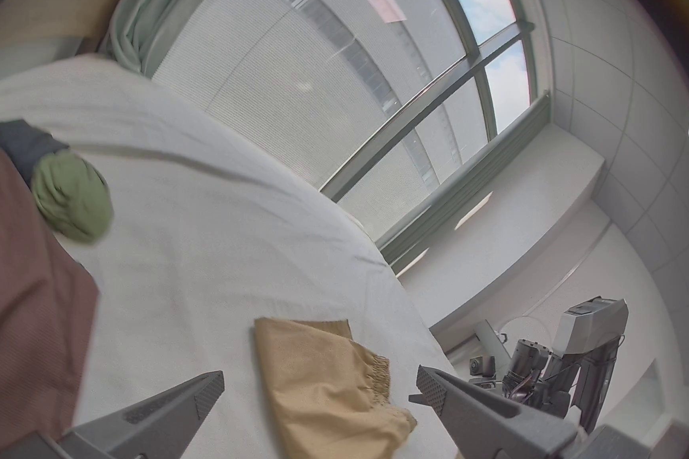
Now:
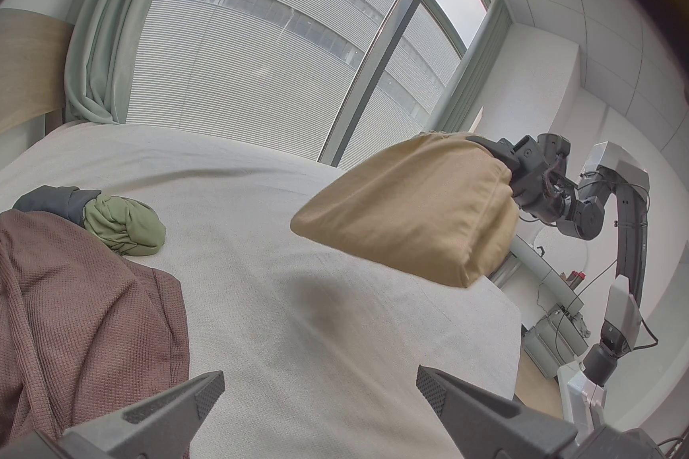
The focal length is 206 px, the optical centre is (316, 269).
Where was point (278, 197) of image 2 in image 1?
[260, 218]
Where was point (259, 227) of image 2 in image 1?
[222, 248]
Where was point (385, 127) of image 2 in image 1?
[395, 181]
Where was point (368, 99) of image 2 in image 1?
[389, 149]
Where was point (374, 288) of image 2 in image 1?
hidden
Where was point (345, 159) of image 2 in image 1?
[347, 198]
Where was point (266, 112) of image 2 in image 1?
[288, 125]
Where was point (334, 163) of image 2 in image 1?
[336, 198]
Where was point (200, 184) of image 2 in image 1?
[182, 176]
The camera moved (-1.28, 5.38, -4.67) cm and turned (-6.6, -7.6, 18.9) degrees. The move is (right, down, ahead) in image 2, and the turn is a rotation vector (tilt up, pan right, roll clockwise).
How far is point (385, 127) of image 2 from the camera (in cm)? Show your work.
In image 1: (395, 181)
Lens distortion: too large to triangulate
Depth ≈ 135.4 cm
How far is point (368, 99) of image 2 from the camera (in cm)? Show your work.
In image 1: (389, 149)
Lens distortion: too large to triangulate
Depth ≈ 113.3 cm
